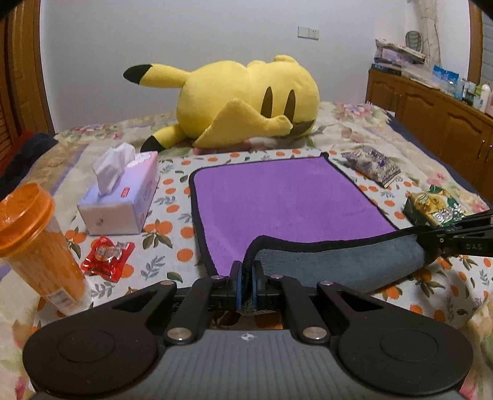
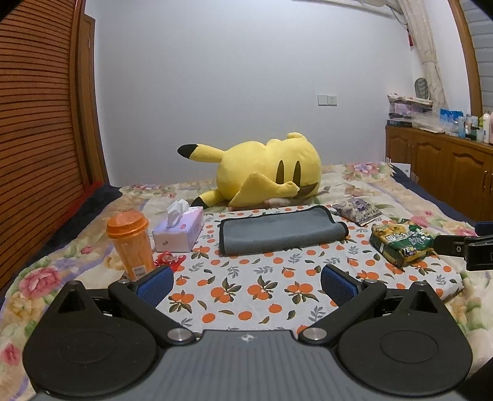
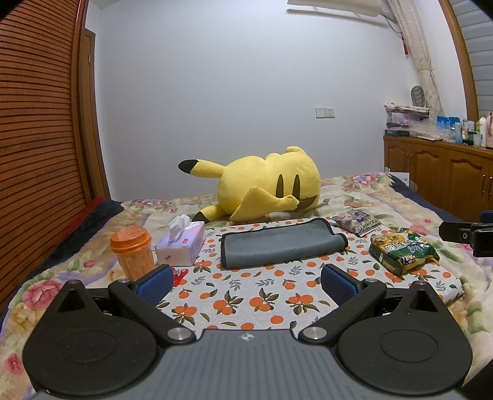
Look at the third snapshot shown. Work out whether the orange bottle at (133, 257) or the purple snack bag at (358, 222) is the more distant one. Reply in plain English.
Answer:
The purple snack bag is the farther one.
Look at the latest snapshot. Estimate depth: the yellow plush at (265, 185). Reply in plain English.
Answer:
0.773 metres.
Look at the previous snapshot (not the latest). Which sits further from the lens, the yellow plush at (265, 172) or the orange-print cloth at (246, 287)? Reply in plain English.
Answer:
The yellow plush, by depth.
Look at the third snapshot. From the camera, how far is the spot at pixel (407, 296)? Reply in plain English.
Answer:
Roughly 0.072 metres.
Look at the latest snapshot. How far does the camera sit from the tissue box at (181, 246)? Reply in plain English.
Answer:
That's 0.495 metres.
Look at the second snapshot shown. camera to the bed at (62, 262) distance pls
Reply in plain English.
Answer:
Depth: 0.426 metres.
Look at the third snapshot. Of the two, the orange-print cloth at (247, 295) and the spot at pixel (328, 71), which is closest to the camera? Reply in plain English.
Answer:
The orange-print cloth at (247, 295) is the nearer one.
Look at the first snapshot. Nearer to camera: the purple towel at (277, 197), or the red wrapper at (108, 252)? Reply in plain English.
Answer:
I'd say the red wrapper.
